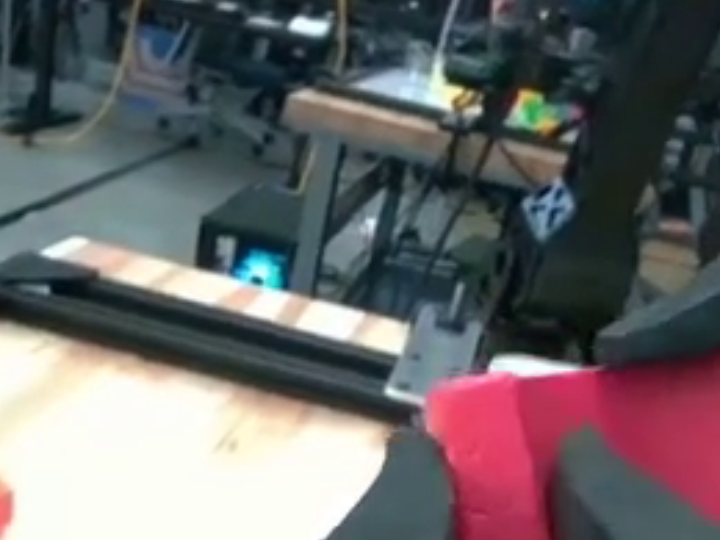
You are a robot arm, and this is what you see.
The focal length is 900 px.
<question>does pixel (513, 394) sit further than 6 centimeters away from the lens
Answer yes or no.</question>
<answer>Yes.</answer>
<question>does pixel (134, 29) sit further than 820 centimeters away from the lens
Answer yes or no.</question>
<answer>No.</answer>
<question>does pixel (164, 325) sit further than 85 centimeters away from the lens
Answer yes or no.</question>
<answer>No.</answer>
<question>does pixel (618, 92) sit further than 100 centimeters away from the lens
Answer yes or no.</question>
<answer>No.</answer>
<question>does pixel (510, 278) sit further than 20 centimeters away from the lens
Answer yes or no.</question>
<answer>Yes.</answer>
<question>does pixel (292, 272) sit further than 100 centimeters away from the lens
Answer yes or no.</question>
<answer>Yes.</answer>
